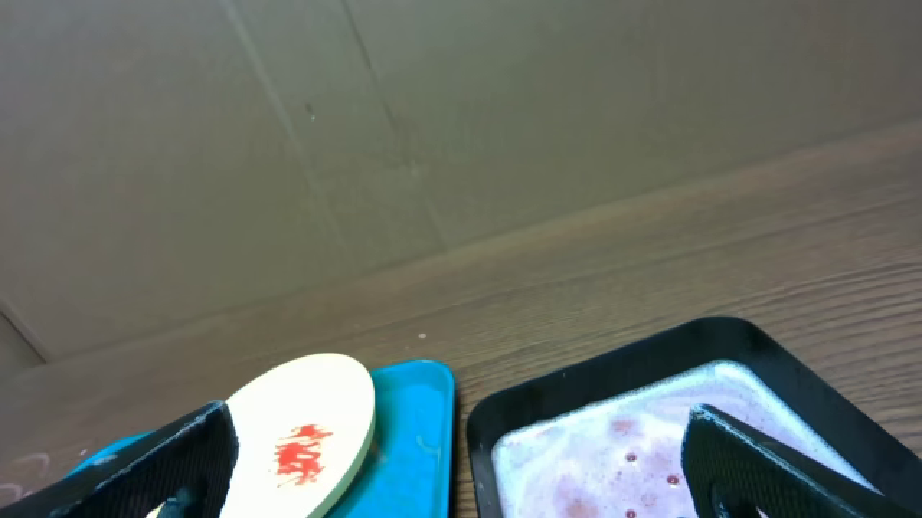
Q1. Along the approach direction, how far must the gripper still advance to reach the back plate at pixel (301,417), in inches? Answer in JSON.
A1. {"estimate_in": 9.3}

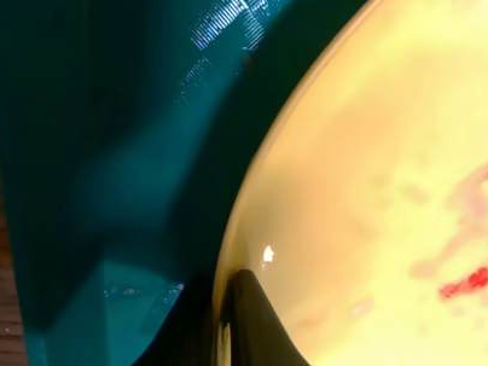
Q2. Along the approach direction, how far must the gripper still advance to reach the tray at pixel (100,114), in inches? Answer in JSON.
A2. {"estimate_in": 0.2}

